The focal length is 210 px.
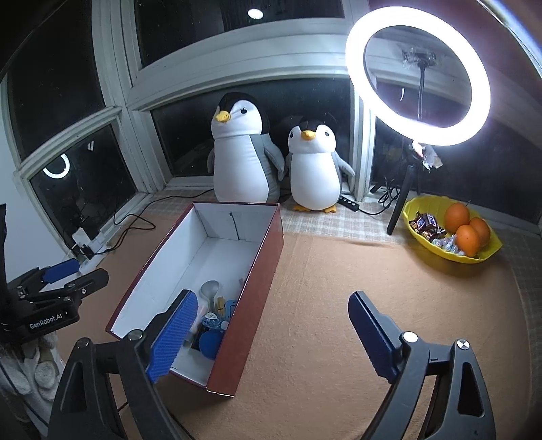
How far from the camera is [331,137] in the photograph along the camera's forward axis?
0.40m

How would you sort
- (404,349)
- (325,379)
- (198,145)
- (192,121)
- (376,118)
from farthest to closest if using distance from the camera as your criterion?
(198,145)
(192,121)
(376,118)
(325,379)
(404,349)

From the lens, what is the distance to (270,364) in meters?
0.27

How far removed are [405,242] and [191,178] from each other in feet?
2.32

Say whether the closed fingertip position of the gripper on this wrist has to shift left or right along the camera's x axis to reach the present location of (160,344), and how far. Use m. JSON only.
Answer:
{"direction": "left", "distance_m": 0.046}

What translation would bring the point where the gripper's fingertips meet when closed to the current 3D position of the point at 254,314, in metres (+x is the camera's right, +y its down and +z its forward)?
(-0.026, 0.080, 0.163)

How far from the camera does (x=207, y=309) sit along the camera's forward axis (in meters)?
0.34

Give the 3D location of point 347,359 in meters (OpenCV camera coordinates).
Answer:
(0.111, 0.182, 0.254)

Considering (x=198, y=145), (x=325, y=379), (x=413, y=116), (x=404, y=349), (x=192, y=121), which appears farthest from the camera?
(x=198, y=145)

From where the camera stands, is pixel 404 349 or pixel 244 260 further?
pixel 244 260

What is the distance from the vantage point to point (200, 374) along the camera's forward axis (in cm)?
25.6

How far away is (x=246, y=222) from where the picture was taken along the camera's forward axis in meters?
0.42

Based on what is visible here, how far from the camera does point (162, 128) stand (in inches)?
23.66

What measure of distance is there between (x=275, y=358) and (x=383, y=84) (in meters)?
0.57

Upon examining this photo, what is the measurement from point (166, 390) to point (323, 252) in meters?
0.39

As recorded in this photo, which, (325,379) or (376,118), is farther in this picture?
(376,118)

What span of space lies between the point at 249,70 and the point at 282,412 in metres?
0.63

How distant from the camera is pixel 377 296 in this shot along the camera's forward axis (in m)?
0.32

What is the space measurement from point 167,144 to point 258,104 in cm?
42.4

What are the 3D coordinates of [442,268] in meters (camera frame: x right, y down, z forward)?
(0.357, 0.071, 0.327)

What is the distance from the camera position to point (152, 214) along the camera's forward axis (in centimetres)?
60.7

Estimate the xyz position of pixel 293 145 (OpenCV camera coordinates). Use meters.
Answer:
(0.048, -0.198, 0.429)

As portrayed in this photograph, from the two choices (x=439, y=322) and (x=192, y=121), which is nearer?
(x=439, y=322)

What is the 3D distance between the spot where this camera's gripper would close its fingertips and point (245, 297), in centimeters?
13.5

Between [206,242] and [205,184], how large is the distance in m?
0.29

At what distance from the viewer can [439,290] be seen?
29.6cm

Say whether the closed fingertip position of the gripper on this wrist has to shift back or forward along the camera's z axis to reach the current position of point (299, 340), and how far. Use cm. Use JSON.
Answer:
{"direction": "forward", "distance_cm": 15.9}
